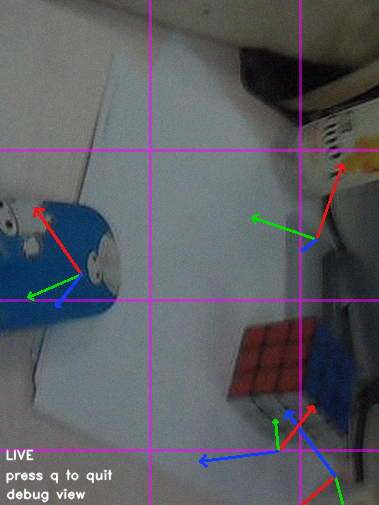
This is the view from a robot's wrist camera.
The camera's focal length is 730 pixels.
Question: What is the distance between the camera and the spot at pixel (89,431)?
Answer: Approx. 15.5in.

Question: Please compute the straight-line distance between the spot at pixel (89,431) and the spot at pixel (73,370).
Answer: Approx. 1.3in.

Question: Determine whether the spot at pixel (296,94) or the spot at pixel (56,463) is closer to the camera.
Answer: The spot at pixel (56,463).

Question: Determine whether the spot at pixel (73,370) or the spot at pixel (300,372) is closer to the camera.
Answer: The spot at pixel (73,370).

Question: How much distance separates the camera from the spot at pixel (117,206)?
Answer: Approx. 17.6in.

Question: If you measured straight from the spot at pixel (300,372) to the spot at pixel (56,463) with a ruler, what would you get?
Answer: Approx. 6.8in.

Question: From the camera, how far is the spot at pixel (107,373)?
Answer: Approx. 16.3in.

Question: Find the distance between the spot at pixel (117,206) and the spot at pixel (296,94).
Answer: Approx. 11.5in.

